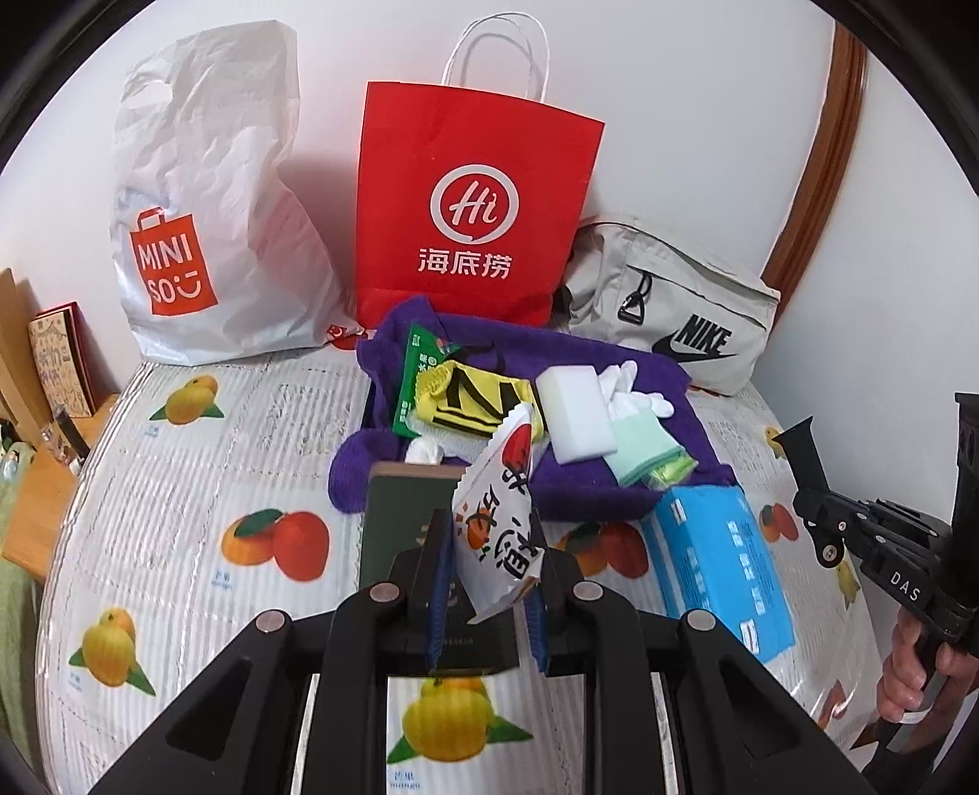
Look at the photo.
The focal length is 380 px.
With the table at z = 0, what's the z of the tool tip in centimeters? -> 12.8 cm.
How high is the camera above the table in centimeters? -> 24.5 cm.
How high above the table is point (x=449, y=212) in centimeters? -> 14.5 cm.
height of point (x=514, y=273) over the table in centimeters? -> 8.6 cm.
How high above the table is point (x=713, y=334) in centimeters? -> 8.5 cm.
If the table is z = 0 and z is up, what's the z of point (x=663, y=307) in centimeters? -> 9.5 cm.
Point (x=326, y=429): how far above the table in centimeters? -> 0.0 cm.
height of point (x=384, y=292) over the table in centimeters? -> 4.6 cm.
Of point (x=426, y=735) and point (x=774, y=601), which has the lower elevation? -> Point (x=426, y=735).
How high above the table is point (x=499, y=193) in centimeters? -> 17.2 cm.
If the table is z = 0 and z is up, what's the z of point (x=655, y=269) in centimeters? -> 13.3 cm.
